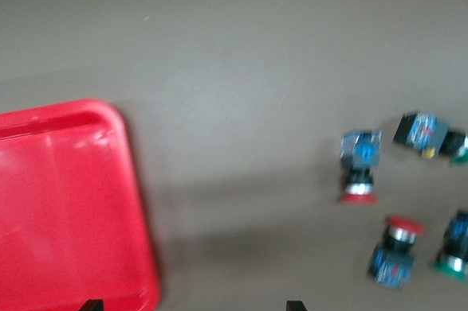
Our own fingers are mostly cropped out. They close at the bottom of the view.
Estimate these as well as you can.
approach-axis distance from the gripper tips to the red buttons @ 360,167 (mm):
179
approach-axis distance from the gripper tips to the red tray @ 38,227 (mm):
218
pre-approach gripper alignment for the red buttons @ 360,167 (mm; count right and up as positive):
[169, 72]
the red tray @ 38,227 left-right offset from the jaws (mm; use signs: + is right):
-210
